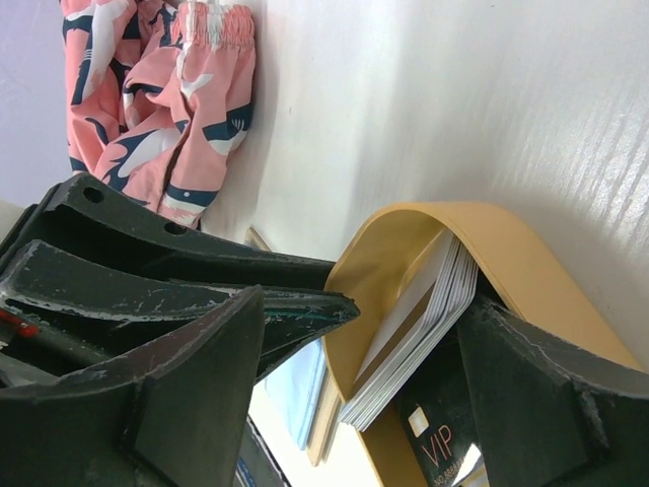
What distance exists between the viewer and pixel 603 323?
0.425 feet

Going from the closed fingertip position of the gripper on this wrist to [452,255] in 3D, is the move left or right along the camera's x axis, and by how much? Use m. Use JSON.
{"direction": "right", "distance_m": 0.030}

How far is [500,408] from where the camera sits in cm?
9.8

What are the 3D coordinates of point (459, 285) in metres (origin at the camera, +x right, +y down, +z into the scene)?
(0.043, 0.013, 0.135)

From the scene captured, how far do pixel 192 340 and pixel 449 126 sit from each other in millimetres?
134

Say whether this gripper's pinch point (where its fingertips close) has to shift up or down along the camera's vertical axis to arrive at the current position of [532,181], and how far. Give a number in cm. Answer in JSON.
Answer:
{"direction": "up", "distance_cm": 4.0}

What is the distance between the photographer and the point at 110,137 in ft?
1.354

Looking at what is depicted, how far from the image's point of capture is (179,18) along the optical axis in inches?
14.53

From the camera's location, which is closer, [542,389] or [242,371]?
[542,389]

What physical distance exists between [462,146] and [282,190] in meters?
0.161

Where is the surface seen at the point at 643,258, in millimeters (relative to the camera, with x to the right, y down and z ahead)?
(95, 4, 122)

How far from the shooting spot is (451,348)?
15.1 centimetres

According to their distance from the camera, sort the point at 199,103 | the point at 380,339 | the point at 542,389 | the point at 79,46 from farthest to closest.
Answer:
the point at 79,46, the point at 199,103, the point at 380,339, the point at 542,389

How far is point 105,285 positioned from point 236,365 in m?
0.069

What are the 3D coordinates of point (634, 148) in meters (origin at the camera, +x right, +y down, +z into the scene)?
(0.092, -0.028, 0.121)

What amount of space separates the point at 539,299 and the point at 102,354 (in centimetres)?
14.9

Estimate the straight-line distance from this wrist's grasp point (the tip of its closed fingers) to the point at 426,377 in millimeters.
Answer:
44

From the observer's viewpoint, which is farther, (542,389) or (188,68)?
(188,68)

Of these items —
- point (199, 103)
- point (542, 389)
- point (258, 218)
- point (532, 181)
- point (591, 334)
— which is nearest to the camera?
point (542, 389)

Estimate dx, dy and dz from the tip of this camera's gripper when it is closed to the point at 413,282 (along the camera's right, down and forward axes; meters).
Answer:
(0.025, -0.001, 0.030)

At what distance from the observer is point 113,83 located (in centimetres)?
43.8

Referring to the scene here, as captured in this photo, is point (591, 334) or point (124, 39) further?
point (124, 39)

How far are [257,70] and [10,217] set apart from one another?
0.671ft

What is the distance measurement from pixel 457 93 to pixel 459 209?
0.208 feet

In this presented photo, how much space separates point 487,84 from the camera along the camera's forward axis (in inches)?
6.38

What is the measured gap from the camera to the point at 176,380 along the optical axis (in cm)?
8.2

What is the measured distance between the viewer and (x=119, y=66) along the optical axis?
0.439m
